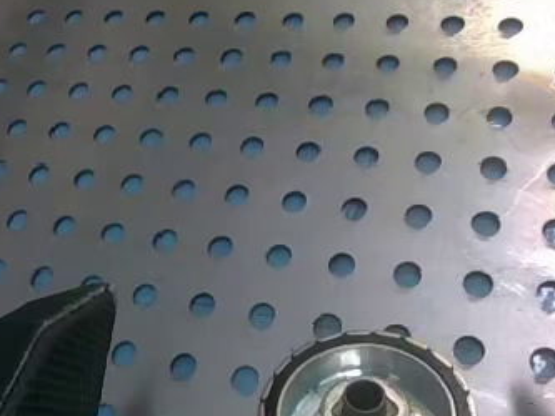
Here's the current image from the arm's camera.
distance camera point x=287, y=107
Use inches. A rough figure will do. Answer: 7 in.
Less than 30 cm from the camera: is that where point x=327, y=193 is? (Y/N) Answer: Y.
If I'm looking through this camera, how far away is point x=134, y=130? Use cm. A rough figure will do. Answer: 18 cm.
